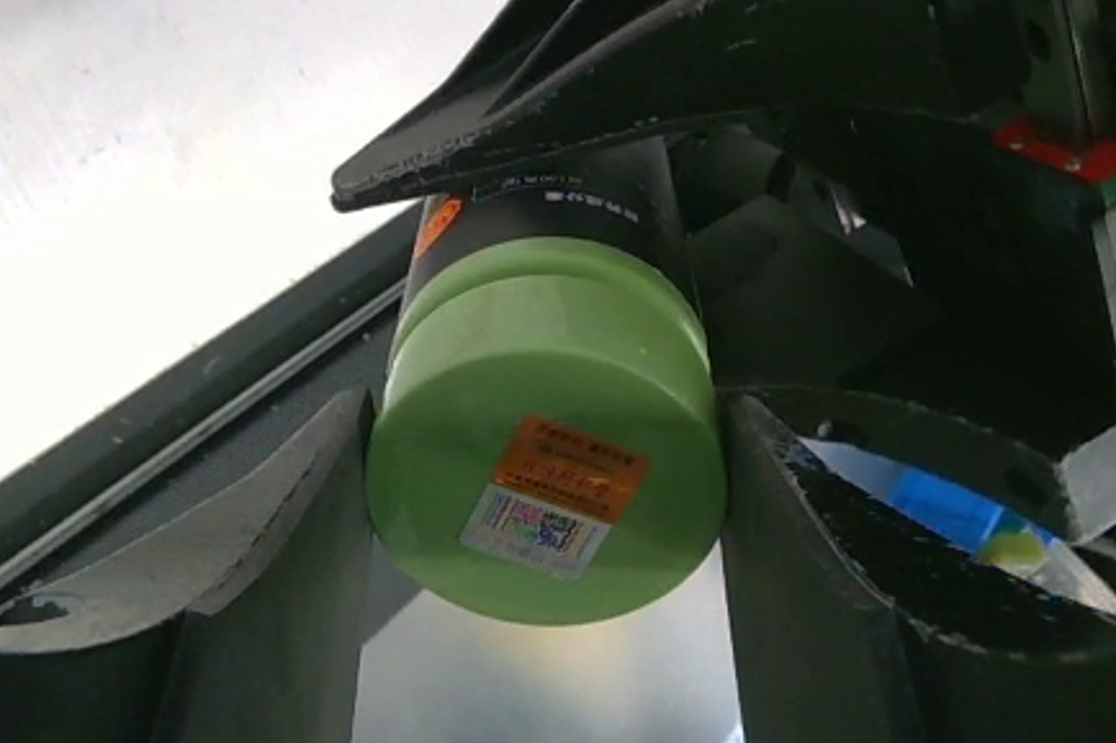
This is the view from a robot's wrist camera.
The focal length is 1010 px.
Prompt: Let me know the length of the green bottle. Report lengths in centimetres. Number only.
Response: 7.0

Prompt: What width must the gripper clear to close on the green bottle (centimetres)? Number only.
Response: 4.6

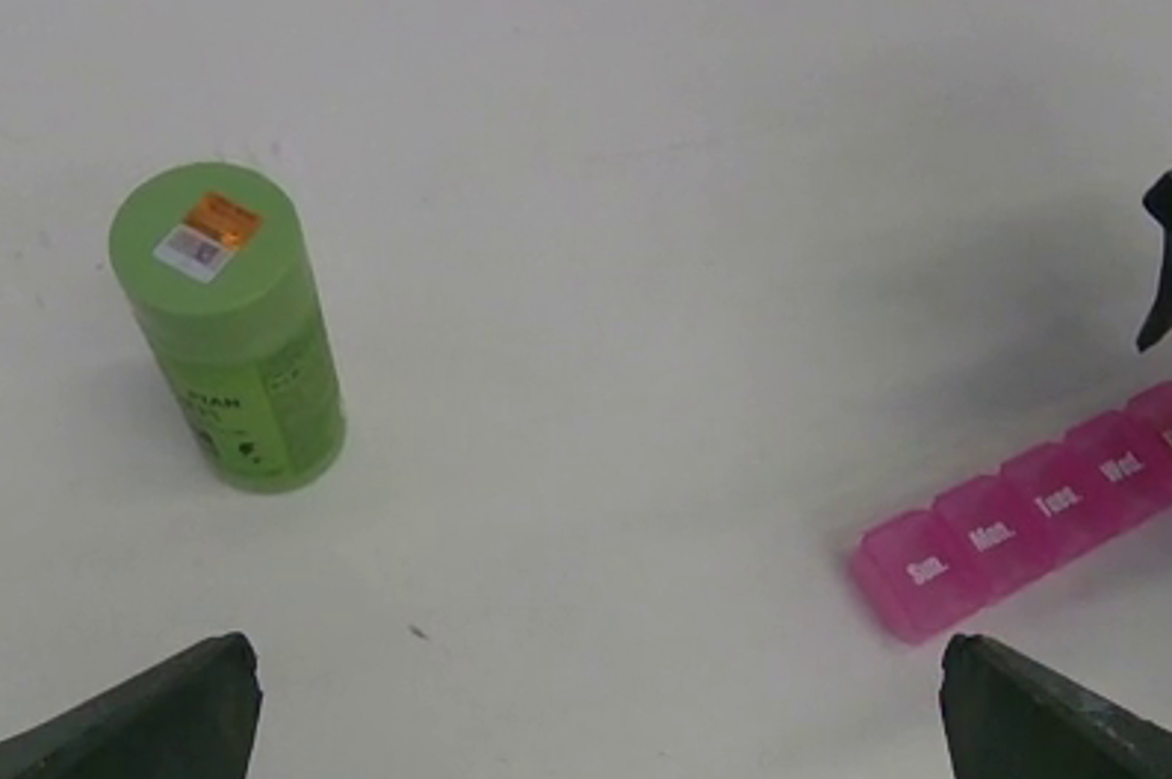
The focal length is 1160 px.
Prompt: What width must the gripper clear to close on the green pill bottle (centimetres)? Number only.
Response: 4.6

